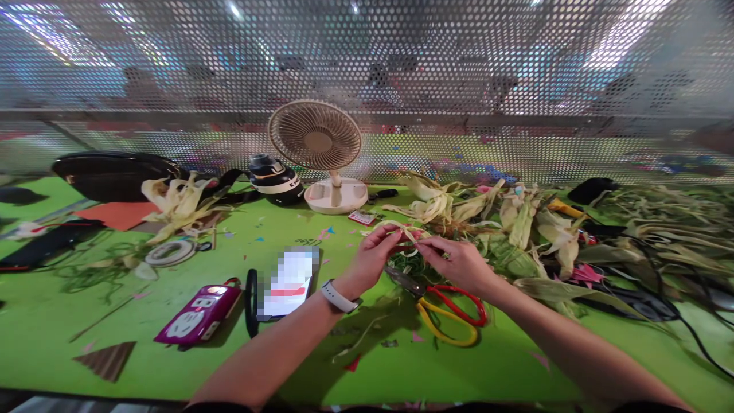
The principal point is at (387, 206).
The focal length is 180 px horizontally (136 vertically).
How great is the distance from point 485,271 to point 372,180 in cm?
52.0

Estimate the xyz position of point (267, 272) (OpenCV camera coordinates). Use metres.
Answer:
(-0.247, 0.181, 0.370)

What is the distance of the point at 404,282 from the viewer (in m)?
0.351

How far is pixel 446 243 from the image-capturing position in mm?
253

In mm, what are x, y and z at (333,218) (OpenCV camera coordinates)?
(-152, 46, 509)

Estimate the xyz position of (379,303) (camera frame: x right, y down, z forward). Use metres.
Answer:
(-0.014, 0.230, 0.321)

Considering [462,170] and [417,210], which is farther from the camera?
[462,170]

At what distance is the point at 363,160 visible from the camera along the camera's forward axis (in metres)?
0.644

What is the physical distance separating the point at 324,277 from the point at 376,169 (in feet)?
1.579

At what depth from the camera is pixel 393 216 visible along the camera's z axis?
515 mm

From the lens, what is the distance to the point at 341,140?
0.418 metres

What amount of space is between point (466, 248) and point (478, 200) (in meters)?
0.353

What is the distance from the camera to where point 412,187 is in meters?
0.531

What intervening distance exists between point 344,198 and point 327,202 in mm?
49

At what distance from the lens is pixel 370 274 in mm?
254

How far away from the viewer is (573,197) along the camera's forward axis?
59.7 cm

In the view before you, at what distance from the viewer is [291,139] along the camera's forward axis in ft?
1.273

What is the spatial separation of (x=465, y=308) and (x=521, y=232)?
0.255m

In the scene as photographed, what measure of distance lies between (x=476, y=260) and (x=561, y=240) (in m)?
0.319
